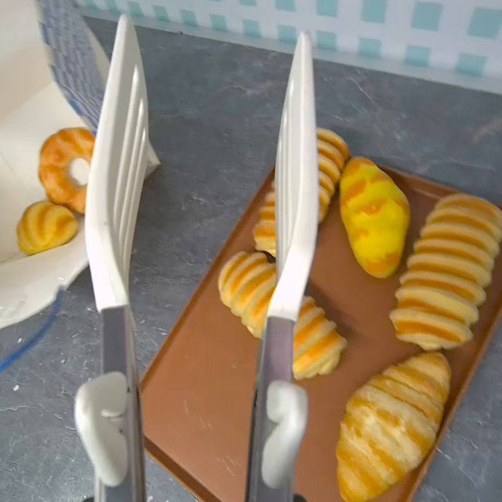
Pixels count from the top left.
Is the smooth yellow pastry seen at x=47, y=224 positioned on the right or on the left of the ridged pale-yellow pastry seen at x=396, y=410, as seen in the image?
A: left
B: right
A: left
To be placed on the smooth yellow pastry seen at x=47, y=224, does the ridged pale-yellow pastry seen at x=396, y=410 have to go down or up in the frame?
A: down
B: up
B: up
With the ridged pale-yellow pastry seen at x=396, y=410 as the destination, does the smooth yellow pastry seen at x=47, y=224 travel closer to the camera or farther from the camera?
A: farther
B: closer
B: closer
